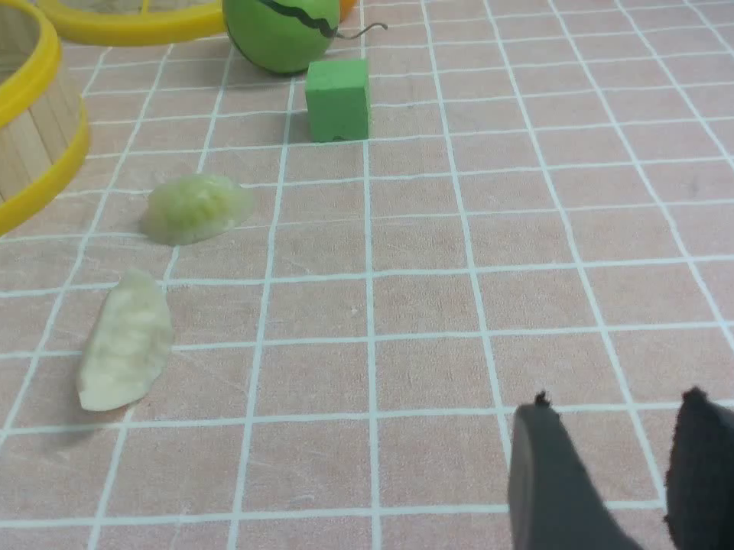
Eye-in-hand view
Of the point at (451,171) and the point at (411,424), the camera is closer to the point at (411,424).
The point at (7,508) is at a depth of 24cm.
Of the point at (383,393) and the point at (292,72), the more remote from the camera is the point at (292,72).
